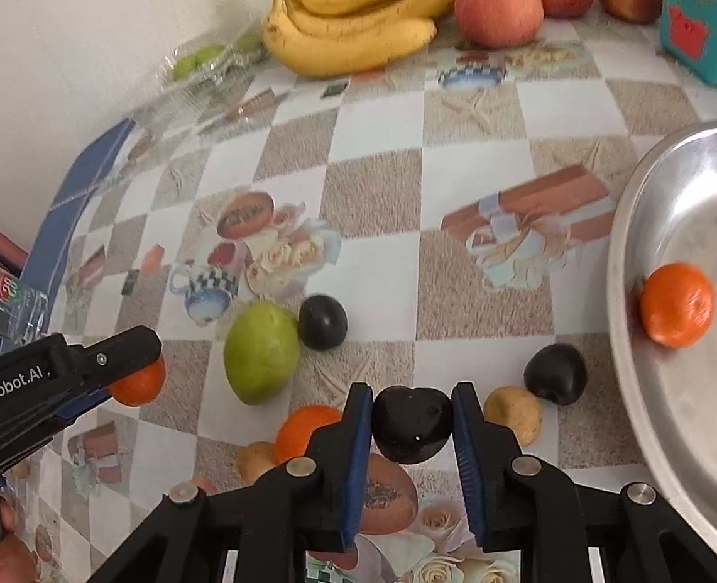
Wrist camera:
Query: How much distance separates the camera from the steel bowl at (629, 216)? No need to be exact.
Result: 13 centimetres
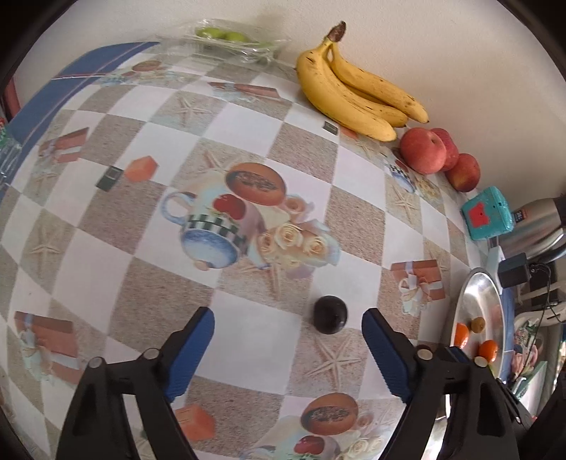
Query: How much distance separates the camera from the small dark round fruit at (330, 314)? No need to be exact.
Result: 14 centimetres
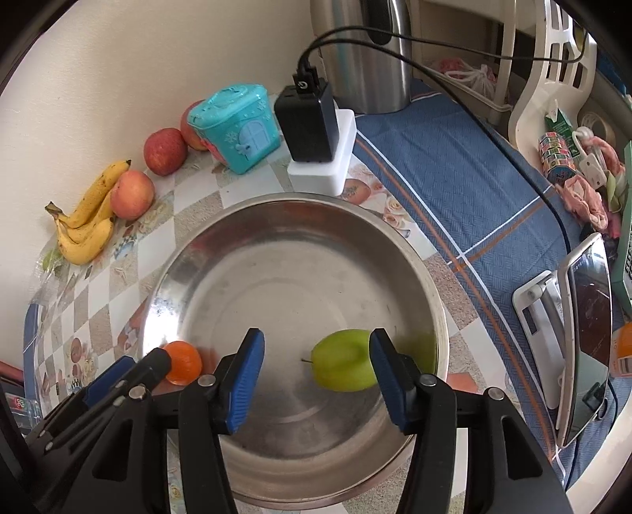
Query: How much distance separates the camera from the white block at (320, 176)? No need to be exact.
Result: 20 centimetres
